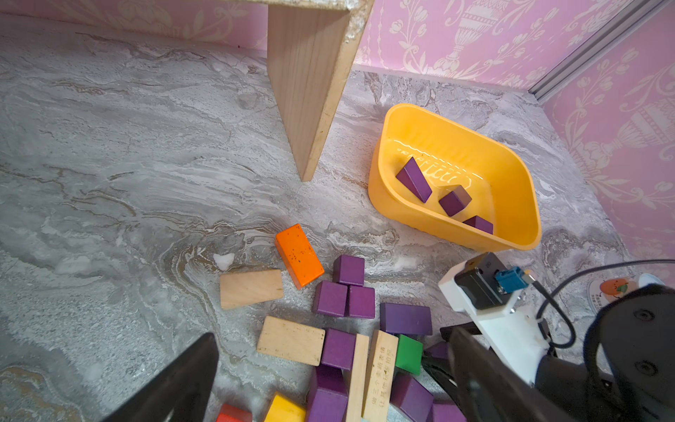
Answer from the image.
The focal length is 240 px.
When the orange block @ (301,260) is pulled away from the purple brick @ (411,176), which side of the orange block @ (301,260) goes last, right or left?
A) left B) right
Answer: B
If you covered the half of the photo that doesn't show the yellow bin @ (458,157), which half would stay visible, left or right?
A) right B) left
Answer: A
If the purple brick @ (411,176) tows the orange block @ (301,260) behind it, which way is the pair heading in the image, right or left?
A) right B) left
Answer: A
